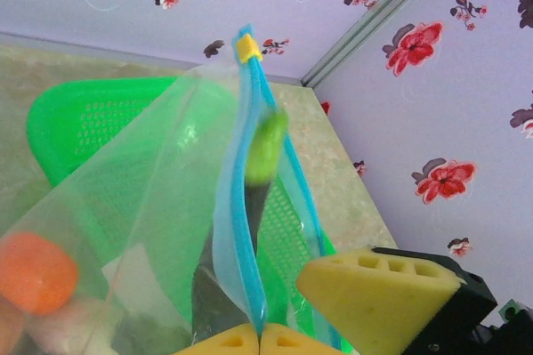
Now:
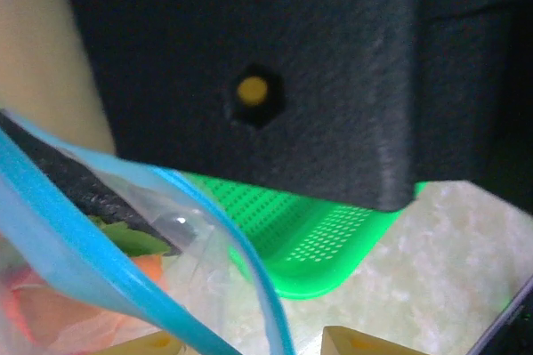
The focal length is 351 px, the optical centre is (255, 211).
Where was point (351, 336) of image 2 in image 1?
on the gripper
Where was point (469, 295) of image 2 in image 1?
out of view
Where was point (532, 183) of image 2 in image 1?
moved
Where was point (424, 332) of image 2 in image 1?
out of view
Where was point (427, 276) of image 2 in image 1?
out of view
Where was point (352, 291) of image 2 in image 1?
out of view
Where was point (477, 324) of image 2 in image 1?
out of view
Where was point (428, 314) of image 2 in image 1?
out of view
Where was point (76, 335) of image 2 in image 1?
out of view
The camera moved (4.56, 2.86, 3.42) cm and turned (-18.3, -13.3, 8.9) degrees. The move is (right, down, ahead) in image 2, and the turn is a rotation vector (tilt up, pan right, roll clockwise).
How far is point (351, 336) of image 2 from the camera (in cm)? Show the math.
Same point in image 1: it moves with the camera, so can't triangulate
Estimated depth ≈ 8.1 cm
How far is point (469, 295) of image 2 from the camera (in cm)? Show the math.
Same point in image 1: out of view, so can't triangulate
Estimated depth ≈ 45.8 cm
